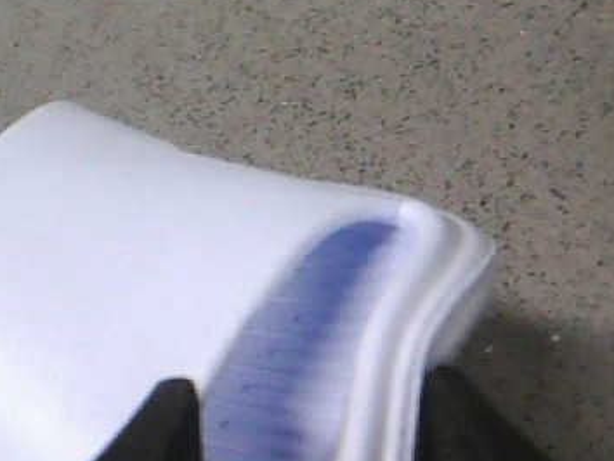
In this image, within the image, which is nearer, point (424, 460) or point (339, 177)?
point (424, 460)

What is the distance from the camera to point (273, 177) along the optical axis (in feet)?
0.553

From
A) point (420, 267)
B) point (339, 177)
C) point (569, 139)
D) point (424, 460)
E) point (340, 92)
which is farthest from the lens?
point (340, 92)

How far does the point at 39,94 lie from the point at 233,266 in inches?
12.87

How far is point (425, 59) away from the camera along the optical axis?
0.339 meters

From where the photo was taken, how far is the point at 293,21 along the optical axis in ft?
1.276

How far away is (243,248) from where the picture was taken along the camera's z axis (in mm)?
151

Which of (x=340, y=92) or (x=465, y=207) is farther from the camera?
(x=340, y=92)

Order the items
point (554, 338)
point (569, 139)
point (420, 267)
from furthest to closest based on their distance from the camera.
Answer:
1. point (569, 139)
2. point (554, 338)
3. point (420, 267)

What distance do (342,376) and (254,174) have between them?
0.174 feet

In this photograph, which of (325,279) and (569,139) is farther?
(569,139)

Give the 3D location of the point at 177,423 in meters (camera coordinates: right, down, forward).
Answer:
(-0.015, 0.023, 0.101)

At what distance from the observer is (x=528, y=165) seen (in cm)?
28.8

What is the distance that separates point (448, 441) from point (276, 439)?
0.133 feet

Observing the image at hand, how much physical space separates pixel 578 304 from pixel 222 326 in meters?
0.144

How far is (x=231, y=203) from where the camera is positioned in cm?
16.1

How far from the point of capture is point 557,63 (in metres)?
0.309

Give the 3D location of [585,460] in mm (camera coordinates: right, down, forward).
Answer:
(73, 60, 225)

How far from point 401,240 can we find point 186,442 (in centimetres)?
5.5

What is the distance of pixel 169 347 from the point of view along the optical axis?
14.3 cm

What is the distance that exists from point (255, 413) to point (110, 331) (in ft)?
0.103

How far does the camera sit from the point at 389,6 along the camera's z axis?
36.8 cm

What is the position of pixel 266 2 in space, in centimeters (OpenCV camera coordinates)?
(-2.0, -11.0, 40.8)
